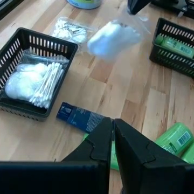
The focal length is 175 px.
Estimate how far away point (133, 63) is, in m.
0.398
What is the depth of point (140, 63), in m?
0.403
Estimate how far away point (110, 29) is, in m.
0.270
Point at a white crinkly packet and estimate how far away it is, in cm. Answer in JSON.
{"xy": [112, 39], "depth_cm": 26.9}
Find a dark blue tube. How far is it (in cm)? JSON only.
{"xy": [79, 116], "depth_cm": 27.8}
